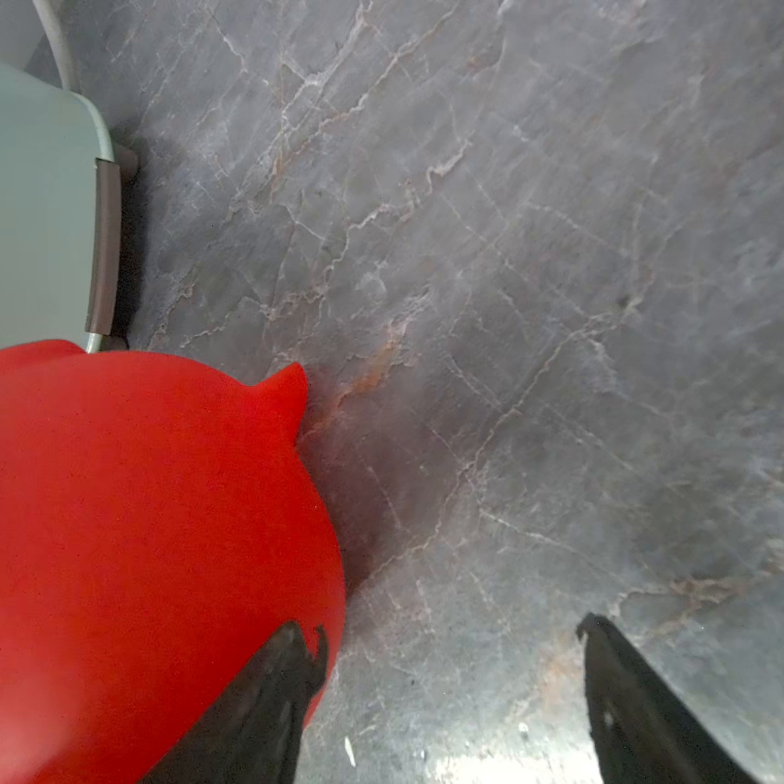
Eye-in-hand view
Prompt: Based on this wrist cam shot, is the red piggy bank @ x=83, y=537 left of where the TCP is now?
Response: yes

Prompt: Along the gripper frame's vertical axis, how far is the red piggy bank @ x=83, y=537 from where the gripper points?
Response: up by 3.0 cm

